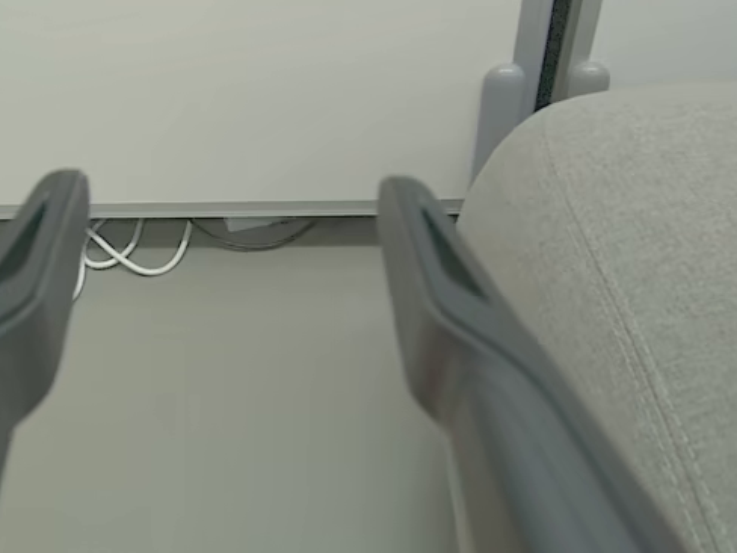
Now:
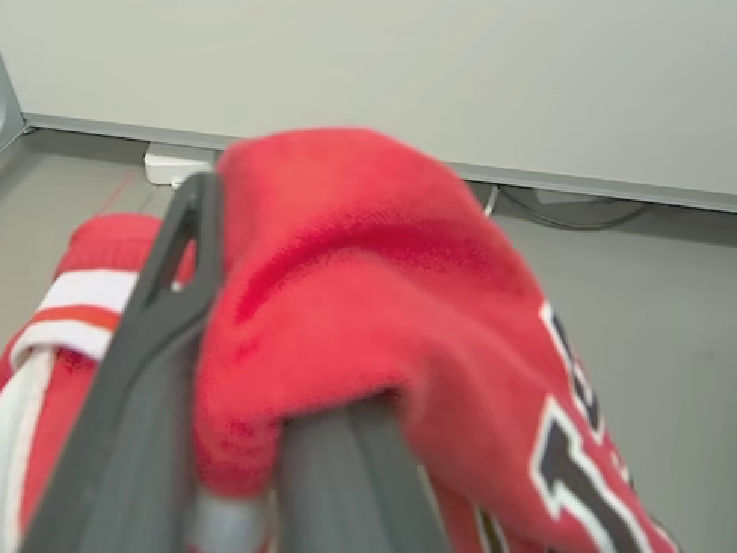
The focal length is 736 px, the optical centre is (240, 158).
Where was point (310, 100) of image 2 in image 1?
[1, 160]
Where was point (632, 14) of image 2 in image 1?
[263, 56]
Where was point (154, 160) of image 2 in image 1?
out of view
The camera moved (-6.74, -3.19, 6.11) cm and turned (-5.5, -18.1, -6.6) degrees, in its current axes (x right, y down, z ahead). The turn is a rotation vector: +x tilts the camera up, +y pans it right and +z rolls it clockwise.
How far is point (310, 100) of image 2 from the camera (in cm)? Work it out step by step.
In image 1: (1, 160)
Lens distortion: small
With the camera's turn undone = (1, 160) rotated by (5.5, 18.1, 6.6) degrees = (246, 77)
Parallax in x = 246 - 310 = -64 px
Pixels from centre = 246 - 240 = 6 px
Depth = (focal length * move right - pixels from centre * move ahead) / parallax = (736 * (-6.74) - 6 * 6.11) / (-64) = (-4960.64 - 36.66) / (-64) = -4997.3 / (-64) = 78.1 cm
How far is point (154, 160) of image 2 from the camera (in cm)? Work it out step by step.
In image 1: out of view, so can't triangulate
Depth: about 92.5 cm
